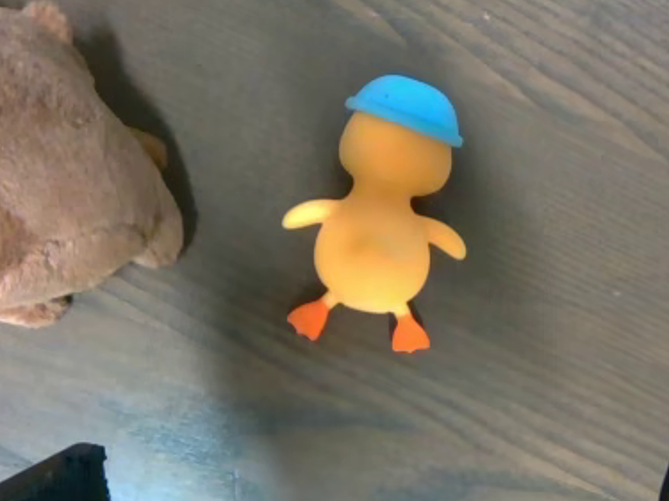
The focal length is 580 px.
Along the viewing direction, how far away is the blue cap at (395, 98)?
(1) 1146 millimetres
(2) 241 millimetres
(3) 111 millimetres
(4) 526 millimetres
2
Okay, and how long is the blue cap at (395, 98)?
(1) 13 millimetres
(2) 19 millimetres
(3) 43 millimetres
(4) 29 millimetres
3
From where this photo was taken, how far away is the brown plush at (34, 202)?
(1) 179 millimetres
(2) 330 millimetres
1
